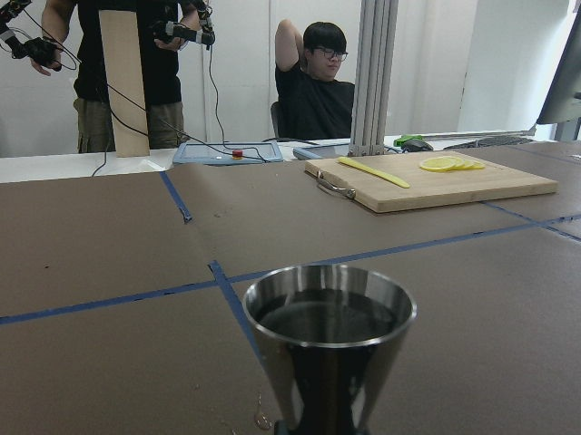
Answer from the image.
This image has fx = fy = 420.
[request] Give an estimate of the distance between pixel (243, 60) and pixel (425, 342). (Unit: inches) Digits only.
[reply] 99.9
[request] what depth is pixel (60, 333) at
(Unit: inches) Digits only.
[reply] 11.8
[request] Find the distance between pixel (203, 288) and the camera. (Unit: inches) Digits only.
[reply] 14.3
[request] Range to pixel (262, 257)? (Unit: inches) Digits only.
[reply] 16.6
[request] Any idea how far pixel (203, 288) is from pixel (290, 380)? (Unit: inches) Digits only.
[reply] 8.7
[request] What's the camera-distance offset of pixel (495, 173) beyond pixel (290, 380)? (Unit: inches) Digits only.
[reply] 21.0
